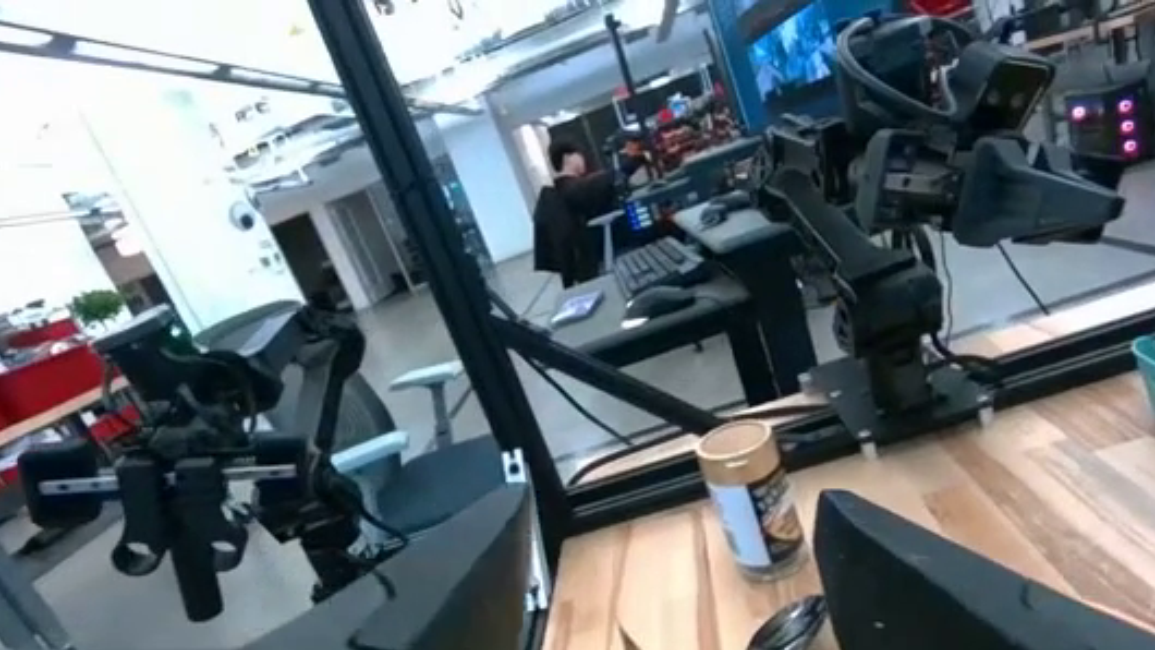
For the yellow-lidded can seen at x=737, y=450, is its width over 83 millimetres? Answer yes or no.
No.
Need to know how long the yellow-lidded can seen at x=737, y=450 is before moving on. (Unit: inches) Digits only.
4.8
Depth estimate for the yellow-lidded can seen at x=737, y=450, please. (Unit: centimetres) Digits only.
53.2
